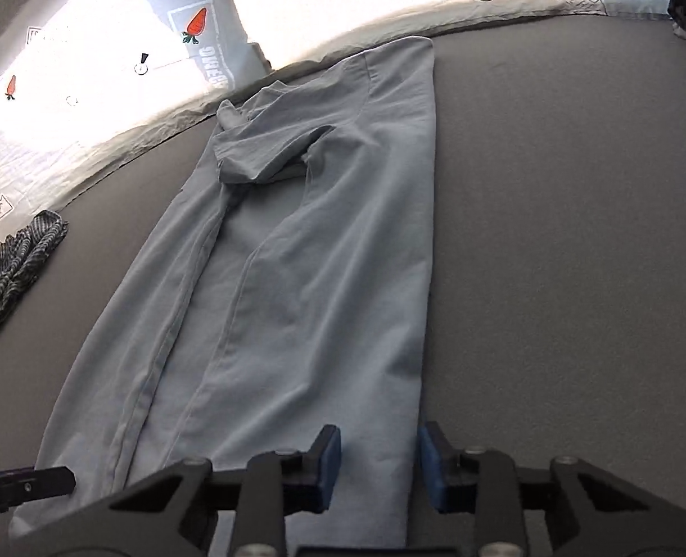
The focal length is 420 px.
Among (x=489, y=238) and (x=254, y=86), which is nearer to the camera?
(x=489, y=238)

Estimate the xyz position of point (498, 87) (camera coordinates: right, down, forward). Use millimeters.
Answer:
(141, -186, 351)

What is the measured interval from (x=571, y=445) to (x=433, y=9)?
62.6cm

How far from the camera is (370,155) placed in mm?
299

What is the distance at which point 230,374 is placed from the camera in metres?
0.220

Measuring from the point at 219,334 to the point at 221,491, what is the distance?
178 mm

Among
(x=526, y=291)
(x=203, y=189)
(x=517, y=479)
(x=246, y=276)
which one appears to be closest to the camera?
(x=517, y=479)

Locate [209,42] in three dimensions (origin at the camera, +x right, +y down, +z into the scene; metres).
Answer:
(-0.223, -0.390, 0.585)

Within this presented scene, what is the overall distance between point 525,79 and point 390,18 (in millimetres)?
315

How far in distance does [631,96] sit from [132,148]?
0.823 m

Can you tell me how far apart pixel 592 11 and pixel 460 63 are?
0.272 m

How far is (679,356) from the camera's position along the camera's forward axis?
0.133 m

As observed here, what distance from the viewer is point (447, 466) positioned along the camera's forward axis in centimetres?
9.2

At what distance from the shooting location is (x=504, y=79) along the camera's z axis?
0.361m

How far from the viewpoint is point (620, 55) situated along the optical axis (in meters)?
0.333

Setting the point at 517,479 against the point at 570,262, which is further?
the point at 570,262

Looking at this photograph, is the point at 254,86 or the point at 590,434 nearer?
the point at 590,434

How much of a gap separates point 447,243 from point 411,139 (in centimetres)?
11.0

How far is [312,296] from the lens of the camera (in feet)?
0.776

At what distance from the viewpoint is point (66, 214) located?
0.754 metres

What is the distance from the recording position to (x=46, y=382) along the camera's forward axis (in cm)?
32.8

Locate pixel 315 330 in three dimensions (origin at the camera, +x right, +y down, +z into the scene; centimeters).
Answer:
(-1.4, 2.6, 21.5)

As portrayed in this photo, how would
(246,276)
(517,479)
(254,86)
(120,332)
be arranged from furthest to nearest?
(254,86)
(120,332)
(246,276)
(517,479)
